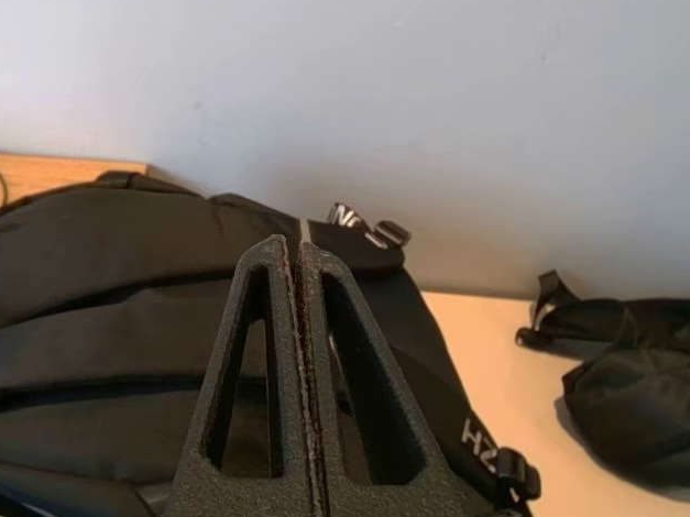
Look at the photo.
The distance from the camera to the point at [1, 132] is 73 centimetres.
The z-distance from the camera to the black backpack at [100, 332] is 44 centimetres.
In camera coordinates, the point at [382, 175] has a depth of 78 centimetres.
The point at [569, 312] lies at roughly 82 centimetres from the camera.
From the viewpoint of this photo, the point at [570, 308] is 82 centimetres away.
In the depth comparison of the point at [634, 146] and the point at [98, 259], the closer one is the point at [98, 259].
